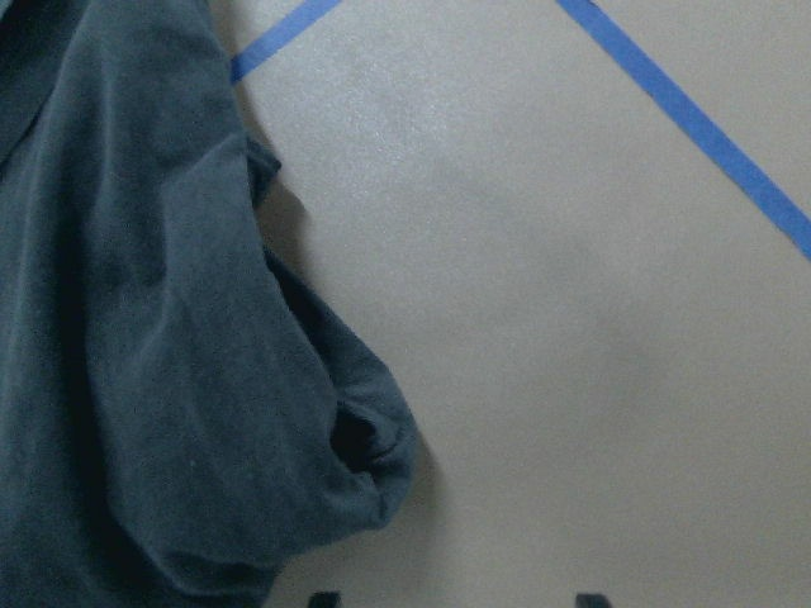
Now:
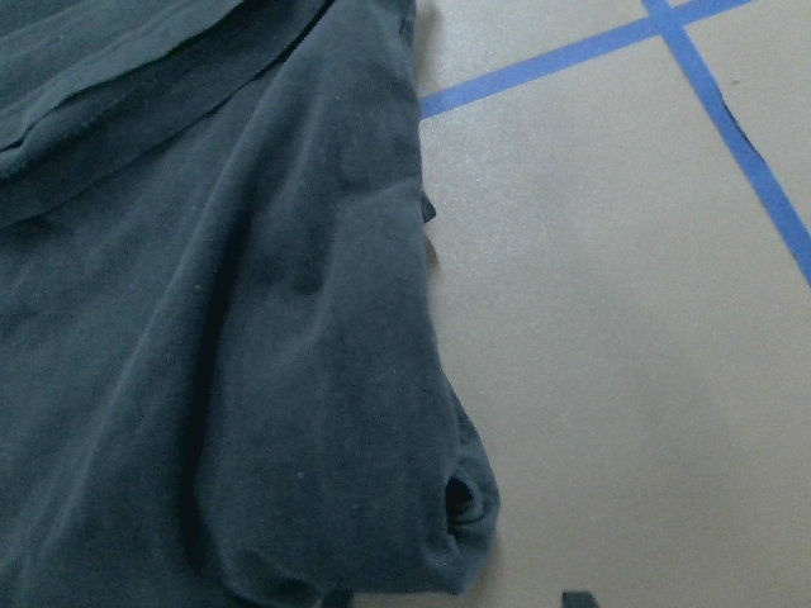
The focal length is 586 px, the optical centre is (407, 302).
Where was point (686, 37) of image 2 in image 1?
out of view
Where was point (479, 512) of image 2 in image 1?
[390, 442]
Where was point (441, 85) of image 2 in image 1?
[258, 29]
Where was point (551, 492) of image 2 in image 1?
[475, 399]
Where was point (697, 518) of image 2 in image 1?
[619, 380]
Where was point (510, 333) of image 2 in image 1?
[394, 259]
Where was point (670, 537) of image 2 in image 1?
[598, 406]
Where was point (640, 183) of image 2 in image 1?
[482, 68]
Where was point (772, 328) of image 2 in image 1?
[645, 173]
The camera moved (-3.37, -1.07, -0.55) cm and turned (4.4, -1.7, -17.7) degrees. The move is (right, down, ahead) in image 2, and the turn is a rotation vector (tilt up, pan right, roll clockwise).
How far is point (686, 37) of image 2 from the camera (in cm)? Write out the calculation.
Same point in image 1: out of view, so can't triangulate
Estimated depth ≈ 24.4 cm
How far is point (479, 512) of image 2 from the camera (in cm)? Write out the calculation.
Same point in image 1: (390, 442)
Lens distortion: small
Corrected for the turn = (390, 442) rotated by (-4.4, 1.7, 17.7) degrees = (357, 480)
Parallax in x = 357 - 479 = -122 px
Pixels from centre = 357 - 407 = -50 px
Depth = (focal length · move right - pixels from centre · move ahead) / parallax = (586 · (-3.37) - (-50) · (-0.55)) / (-122) = (-1974.82 - 27.5) / (-122) = -2002.32 / (-122) = 16.4 cm
